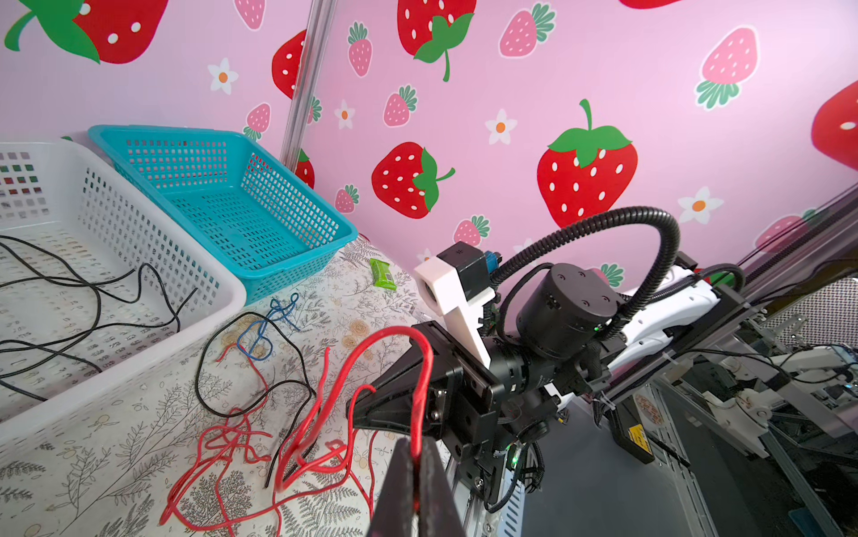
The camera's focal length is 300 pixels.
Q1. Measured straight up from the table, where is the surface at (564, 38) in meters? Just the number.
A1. 0.513

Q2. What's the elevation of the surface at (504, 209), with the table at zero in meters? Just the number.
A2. 0.234

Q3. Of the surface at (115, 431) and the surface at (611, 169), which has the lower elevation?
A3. surface at (115, 431)

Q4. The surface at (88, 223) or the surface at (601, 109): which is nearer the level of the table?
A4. surface at (88, 223)

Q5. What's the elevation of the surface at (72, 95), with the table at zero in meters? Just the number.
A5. 0.135

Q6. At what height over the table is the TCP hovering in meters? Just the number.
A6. 0.320

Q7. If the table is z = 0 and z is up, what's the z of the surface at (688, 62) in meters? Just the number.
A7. 0.563

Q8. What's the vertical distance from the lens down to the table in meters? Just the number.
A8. 0.408

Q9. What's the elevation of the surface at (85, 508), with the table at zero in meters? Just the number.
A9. 0.000

